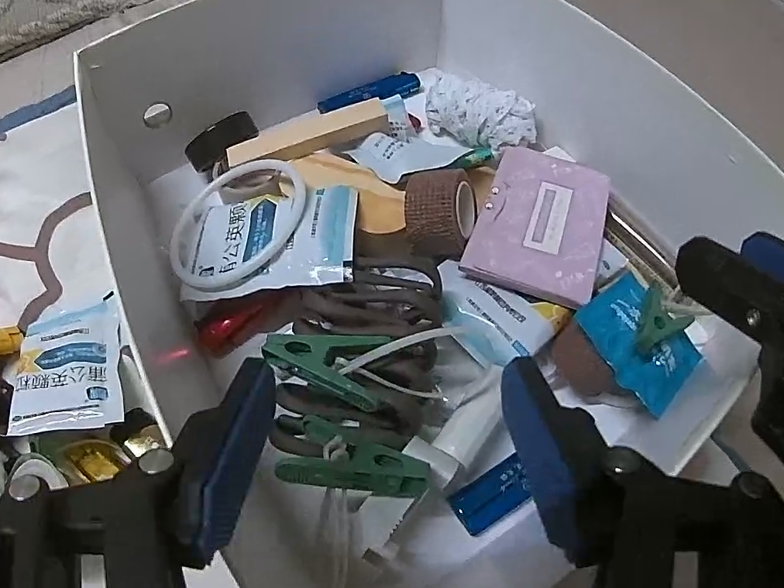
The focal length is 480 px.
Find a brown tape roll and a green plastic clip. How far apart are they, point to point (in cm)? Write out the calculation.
Brown tape roll: pixel (438, 206), depth ≈ 22.1 cm
Green plastic clip: pixel (305, 356), depth ≈ 17.7 cm
Difference across the image ≈ 8.2 cm
Depth difference = 22.1 − 17.7 = 4.4 cm
Straight-line distance = √(difference across the image² + depth difference²) = √(8.2² + 4.4²) = 9.3 cm
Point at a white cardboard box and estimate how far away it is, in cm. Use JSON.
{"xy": [271, 45], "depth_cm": 28.2}
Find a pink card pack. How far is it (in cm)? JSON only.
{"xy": [538, 234], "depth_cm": 23.2}
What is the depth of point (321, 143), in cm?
26.9
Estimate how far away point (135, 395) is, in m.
0.21
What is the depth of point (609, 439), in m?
0.20
